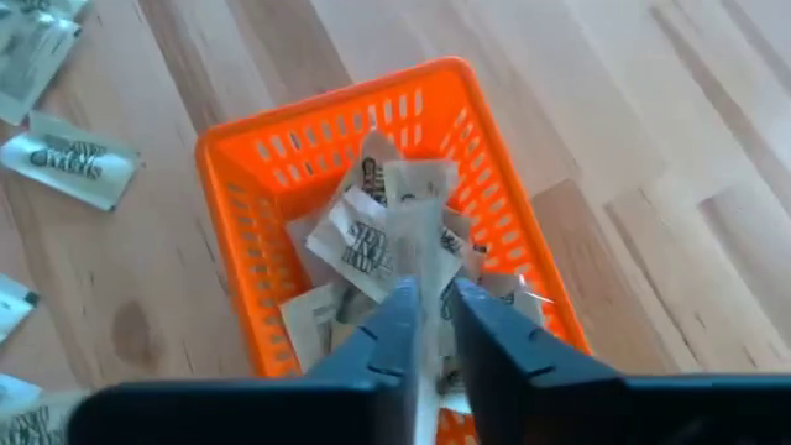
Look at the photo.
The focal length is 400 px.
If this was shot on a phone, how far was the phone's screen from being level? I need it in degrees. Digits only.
12
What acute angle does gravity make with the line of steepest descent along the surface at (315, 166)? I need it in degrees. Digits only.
13
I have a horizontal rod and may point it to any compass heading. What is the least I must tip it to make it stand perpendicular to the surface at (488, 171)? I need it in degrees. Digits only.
10
